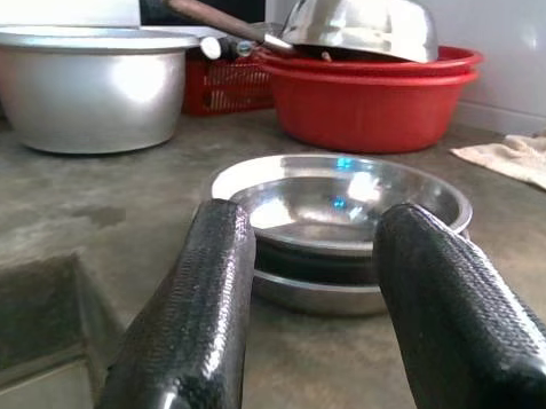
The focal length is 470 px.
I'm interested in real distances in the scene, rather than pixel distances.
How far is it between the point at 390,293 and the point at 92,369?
31.5 centimetres

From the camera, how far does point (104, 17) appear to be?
795 millimetres

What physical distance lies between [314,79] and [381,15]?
4.45 inches

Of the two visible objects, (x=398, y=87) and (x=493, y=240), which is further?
(x=398, y=87)

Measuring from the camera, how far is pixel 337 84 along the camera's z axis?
0.490 m

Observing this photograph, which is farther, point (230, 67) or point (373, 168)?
point (230, 67)

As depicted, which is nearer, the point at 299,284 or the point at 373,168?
the point at 299,284

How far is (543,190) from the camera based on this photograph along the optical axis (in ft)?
1.476

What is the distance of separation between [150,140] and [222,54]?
18.8 centimetres

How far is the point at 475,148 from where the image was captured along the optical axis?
1.837ft

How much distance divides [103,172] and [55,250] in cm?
15.9

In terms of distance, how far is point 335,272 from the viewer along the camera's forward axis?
233mm

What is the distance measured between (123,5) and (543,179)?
0.714 m

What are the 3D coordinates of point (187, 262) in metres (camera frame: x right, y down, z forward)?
(-0.013, 0.009, 0.074)

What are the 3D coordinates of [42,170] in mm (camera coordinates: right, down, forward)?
(-227, -34, 458)

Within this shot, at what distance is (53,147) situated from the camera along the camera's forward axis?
48.6 centimetres

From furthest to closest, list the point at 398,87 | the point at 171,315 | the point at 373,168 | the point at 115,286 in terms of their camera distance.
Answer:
the point at 398,87, the point at 373,168, the point at 115,286, the point at 171,315

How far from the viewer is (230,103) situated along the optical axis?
0.715 metres

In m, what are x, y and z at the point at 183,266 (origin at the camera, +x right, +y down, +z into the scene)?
(-0.014, 0.010, 0.073)

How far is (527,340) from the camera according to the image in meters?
0.060

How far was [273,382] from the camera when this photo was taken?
212mm

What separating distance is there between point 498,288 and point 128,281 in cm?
24.9

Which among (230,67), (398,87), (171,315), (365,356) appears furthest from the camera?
(230,67)
